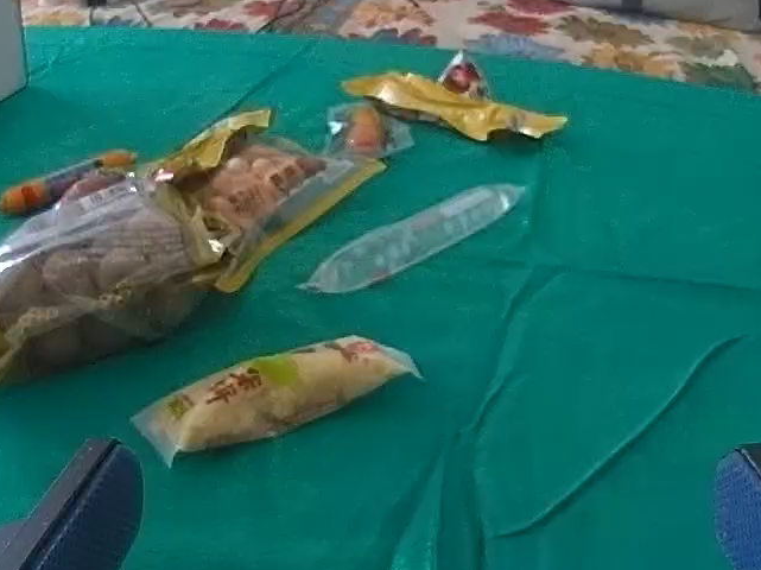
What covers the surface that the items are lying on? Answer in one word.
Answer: Cloth
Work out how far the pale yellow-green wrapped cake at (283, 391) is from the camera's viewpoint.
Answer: Approximately 25.5 centimeters.
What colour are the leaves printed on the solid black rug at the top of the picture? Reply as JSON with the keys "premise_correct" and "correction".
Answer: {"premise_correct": false, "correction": "The fabric at the top is not solid black; it is pale with a multicoloured floral or leafy pattern."}
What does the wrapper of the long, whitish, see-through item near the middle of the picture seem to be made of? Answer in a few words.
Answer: Clear plastic film
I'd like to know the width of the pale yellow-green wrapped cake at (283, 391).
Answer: Looks like 2.9 centimeters.
